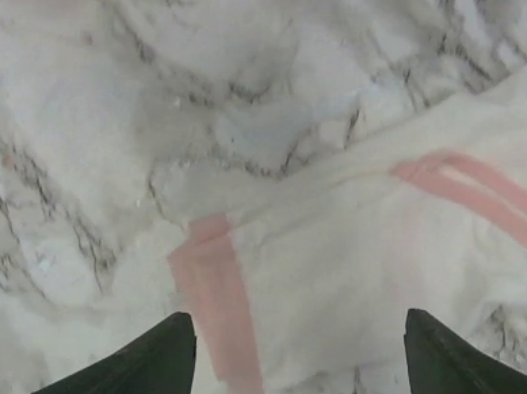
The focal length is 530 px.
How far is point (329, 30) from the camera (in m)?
0.24
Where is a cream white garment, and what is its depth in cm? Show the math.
Pixel: (524, 195)
Endpoints: (391, 129), (475, 325)
Size in pixels = √((475 - 391)² + (325 - 129)²) = 213 px
Actual size ≈ 9.4 cm
Depth = focal length · actual size / size in pixels = 530 · 9.4 / 213 = 23.4 cm
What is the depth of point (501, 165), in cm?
22.7
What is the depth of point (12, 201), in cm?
24.4
